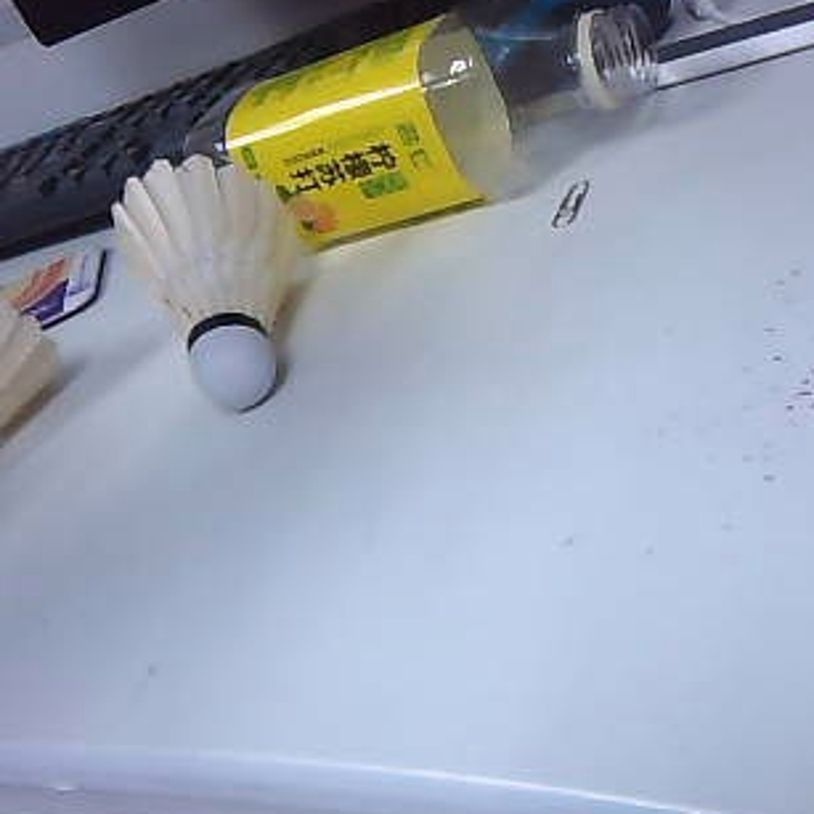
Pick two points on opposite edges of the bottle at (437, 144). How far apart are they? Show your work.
True size ≈ 6.1 cm
Endpoints: (399, 33), (459, 206)
Size in the image = √((459 − 399)² + (206 − 33)²) = 183 px
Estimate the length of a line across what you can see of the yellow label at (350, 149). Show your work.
True size ≈ 6.0 cm
Endpoints: (325, 63), (374, 228)
Size in the image = √((374 − 325)² + (228 − 63)²) = 172 px
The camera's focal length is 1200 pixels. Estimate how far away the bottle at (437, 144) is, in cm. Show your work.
Depth = focal length × true size ÷ size in the image = 1200 × 6.1 ÷ 183 = 40.0 cm
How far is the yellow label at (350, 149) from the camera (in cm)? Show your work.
Depth = focal length × true size ÷ size in the image = 1200 × 6.0 ÷ 172 = 41.9 cm
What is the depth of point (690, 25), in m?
0.480
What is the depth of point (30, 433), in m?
0.446
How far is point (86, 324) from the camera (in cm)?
51.1
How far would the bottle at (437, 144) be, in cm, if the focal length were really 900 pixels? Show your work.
Depth = focal length × true size ÷ size in the image = 900 × 6.1 ÷ 183 = 30.0 cm
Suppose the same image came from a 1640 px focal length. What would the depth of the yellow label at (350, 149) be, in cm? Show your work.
Depth = focal length × true size ÷ size in the image = 1640 × 6.0 ÷ 172 = 57.2 cm
